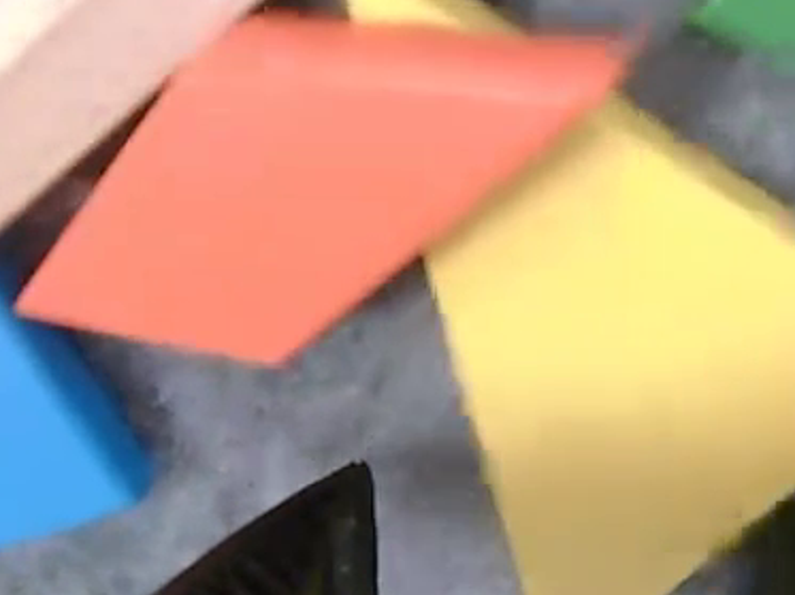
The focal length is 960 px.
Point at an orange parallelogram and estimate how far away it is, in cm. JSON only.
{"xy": [310, 180], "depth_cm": 9.3}
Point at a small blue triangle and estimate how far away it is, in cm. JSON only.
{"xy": [20, 436], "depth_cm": 12.0}
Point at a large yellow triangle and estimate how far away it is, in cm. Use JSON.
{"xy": [670, 372], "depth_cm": 10.4}
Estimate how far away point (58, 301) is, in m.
0.110
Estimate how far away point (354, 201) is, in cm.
9.4
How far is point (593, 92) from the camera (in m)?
0.082
